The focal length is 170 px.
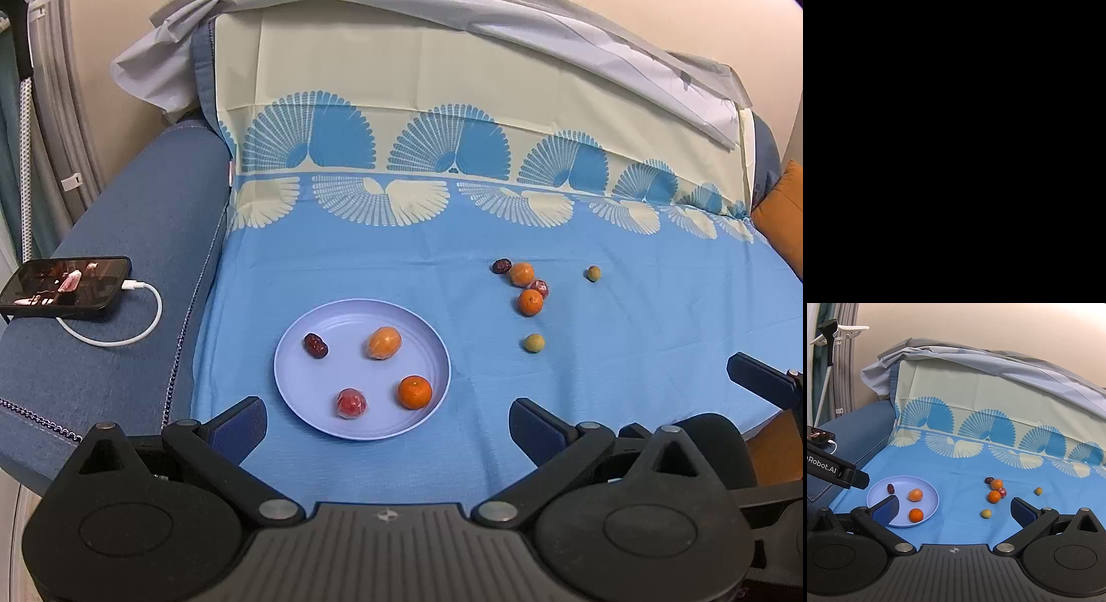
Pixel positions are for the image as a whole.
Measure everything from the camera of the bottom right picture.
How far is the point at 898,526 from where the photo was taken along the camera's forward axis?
1.174ft

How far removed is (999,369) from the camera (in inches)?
27.78

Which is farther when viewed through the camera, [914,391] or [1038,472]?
[914,391]

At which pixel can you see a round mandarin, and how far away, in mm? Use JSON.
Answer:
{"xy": [994, 496], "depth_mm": 482}

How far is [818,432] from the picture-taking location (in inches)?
15.45

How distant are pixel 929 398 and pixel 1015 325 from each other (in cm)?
63.4

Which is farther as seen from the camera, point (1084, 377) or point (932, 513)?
point (1084, 377)

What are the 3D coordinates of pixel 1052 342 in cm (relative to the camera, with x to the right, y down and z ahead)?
(53.7, -62.4, 71.1)

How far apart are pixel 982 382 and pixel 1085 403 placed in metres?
0.553

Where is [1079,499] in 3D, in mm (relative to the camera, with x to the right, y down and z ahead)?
(462, 172, 510)

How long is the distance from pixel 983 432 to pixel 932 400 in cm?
28.3

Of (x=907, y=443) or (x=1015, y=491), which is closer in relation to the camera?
(x=1015, y=491)

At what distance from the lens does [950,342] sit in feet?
2.438

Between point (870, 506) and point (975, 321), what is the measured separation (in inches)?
38.48

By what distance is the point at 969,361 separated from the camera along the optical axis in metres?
0.706

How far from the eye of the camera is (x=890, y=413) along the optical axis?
0.764 m

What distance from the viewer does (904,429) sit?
0.809 meters

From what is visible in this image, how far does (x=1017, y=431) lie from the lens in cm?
78.7
